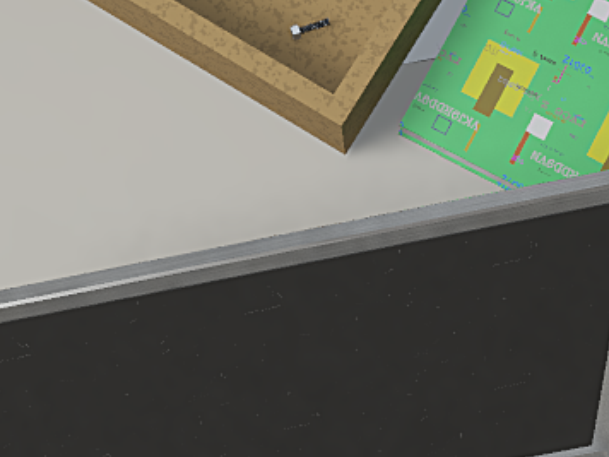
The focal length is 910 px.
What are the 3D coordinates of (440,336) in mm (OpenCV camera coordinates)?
(55, 43, 367)

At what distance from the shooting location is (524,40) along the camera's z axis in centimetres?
48.7

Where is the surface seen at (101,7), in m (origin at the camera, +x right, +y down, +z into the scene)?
(-0.119, -0.129, 0.525)

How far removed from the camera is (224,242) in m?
0.512

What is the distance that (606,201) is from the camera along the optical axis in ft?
1.026

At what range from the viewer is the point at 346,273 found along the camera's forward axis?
32.6cm

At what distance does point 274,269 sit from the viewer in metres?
0.319

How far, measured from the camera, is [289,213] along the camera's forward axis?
0.511 metres

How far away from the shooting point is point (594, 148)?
0.478 metres

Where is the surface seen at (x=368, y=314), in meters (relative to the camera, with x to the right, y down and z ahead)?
(0.024, 0.032, 0.348)

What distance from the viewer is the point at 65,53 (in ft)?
1.741

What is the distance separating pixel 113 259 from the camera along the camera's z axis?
51.5cm
